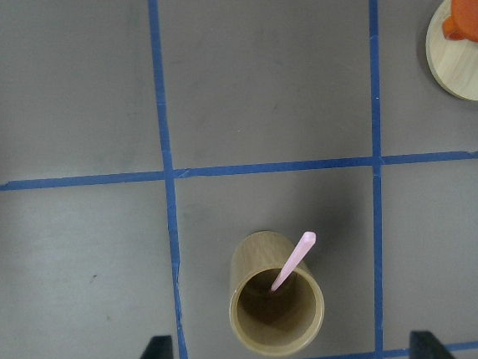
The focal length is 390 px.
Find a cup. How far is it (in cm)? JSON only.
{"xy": [276, 324], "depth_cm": 38.2}
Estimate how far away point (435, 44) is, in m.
0.420
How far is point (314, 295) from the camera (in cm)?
33.7
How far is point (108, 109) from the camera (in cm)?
42.0
